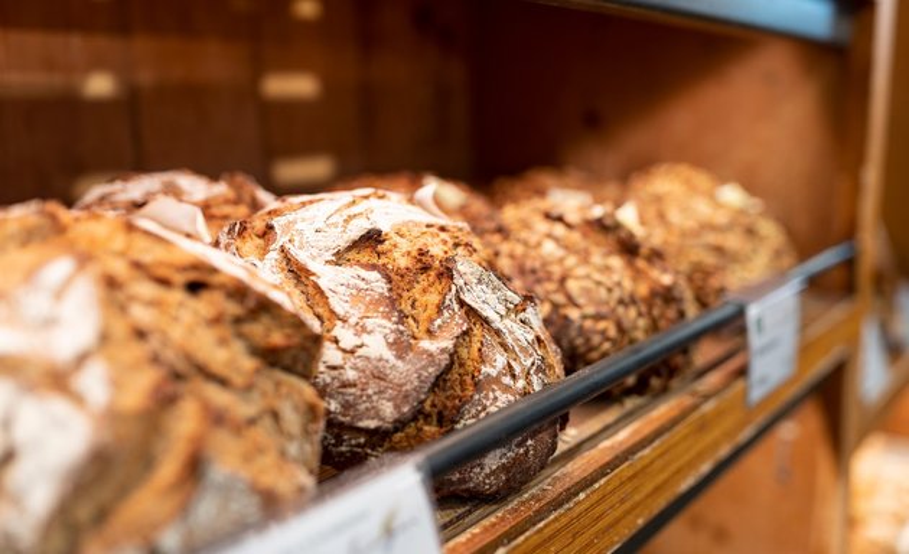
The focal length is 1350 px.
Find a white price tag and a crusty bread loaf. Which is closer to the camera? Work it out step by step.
White price tag: at (772, 339), depth ~ 131.4 cm
Crusty bread loaf: at (406, 328), depth ~ 93.3 cm
Compare the depths: 93.3 < 131.4
Closer: crusty bread loaf
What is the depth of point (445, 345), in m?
0.930
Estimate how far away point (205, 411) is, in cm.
72.5
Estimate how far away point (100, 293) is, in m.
0.722
